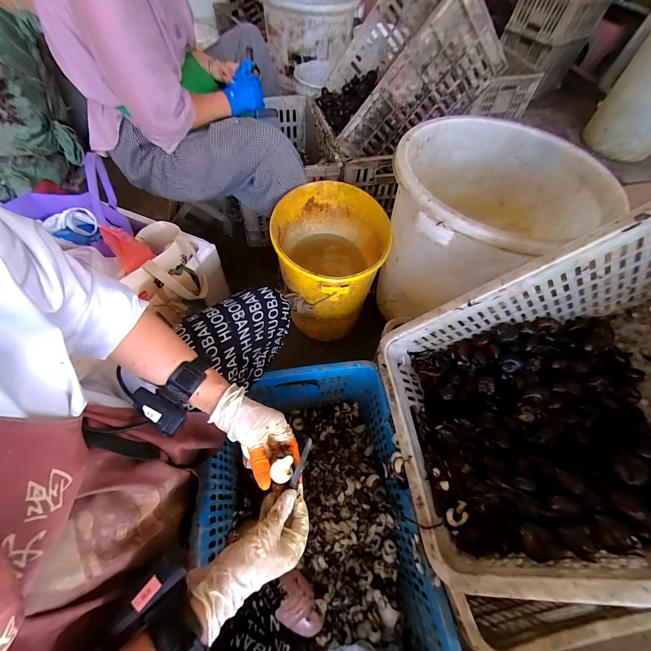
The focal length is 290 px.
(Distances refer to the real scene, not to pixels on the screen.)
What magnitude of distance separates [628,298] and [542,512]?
399mm

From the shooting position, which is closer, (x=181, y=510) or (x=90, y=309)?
(x=90, y=309)

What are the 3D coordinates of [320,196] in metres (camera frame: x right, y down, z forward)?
(-0.015, -0.362, 0.799)

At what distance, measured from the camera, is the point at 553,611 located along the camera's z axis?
42.1 centimetres

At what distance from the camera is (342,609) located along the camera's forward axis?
0.546 metres

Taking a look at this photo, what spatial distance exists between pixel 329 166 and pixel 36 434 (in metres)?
0.873

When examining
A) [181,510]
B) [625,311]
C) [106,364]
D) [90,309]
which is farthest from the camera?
[625,311]

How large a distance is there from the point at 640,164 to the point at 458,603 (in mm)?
1987

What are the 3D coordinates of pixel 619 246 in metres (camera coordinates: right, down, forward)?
(0.371, -0.100, 0.360)

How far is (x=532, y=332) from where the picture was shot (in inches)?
19.65

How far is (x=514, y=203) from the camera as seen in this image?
0.759m

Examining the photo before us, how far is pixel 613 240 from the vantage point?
0.350 metres

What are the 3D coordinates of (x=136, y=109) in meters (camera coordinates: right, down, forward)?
(-0.479, -0.547, 0.723)

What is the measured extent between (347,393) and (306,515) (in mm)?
337

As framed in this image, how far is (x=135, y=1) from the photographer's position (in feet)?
2.184

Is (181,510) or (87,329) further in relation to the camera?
(181,510)

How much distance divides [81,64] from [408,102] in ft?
2.686

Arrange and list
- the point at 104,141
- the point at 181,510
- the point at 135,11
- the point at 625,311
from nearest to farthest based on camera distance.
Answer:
1. the point at 181,510
2. the point at 625,311
3. the point at 135,11
4. the point at 104,141

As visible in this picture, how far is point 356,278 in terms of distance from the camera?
621mm

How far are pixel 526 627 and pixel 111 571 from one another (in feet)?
1.751

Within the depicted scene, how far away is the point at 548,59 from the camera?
130.6 centimetres

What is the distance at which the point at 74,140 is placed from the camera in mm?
1114
